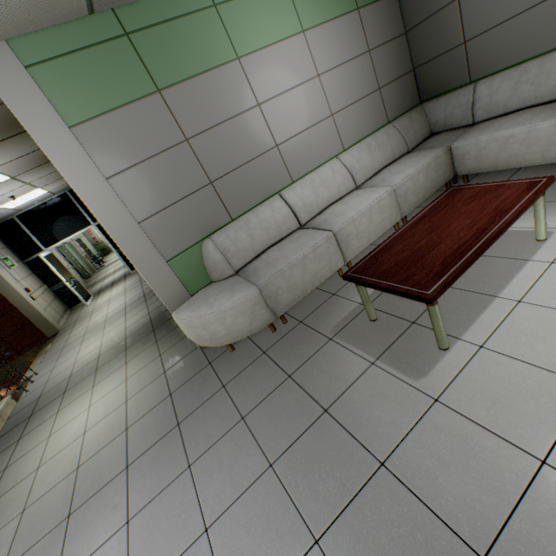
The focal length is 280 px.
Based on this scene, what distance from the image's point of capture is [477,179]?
12.7 ft

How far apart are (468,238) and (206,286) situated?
270 centimetres

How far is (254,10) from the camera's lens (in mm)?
3137

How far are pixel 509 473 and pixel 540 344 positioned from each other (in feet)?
2.70

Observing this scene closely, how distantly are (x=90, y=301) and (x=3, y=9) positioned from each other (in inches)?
349

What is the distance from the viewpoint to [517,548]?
42.7 inches

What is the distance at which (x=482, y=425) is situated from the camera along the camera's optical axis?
147 centimetres

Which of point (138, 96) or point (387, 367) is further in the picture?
point (138, 96)

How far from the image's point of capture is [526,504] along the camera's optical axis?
1.17 m

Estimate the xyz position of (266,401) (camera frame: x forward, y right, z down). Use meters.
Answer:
(2.27, -0.10, 1.01)

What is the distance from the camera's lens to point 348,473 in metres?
1.57

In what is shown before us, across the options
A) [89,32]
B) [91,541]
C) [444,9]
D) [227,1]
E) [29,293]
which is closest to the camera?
[91,541]

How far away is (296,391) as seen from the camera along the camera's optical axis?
2221 millimetres

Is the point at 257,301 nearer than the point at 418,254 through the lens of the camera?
No

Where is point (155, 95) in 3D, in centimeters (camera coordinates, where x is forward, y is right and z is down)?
(283, -124, -186)

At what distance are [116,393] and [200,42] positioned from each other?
13.6ft

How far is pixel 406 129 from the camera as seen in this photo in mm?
4270

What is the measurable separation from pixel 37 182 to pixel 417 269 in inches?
325

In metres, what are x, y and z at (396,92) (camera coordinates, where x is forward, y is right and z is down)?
(4.32, 1.84, -2.88)

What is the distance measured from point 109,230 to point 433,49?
5.05 metres

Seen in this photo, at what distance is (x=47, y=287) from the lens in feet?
29.2

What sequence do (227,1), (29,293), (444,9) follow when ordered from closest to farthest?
(227,1)
(444,9)
(29,293)
